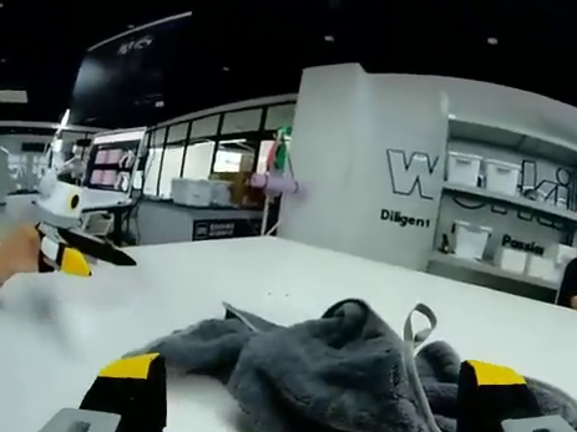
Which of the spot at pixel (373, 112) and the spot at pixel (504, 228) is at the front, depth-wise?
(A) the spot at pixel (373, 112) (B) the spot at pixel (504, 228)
(B) the spot at pixel (504, 228)
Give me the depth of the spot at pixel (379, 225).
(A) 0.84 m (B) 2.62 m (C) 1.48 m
(B) 2.62 m
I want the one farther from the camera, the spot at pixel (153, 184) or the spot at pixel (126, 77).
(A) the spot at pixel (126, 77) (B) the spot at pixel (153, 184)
(B) the spot at pixel (153, 184)
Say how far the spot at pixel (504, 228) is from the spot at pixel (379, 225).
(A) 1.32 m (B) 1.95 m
(A) 1.32 m
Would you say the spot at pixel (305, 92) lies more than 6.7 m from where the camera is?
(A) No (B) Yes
(A) No
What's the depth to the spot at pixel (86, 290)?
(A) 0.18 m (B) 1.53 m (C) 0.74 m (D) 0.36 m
(D) 0.36 m
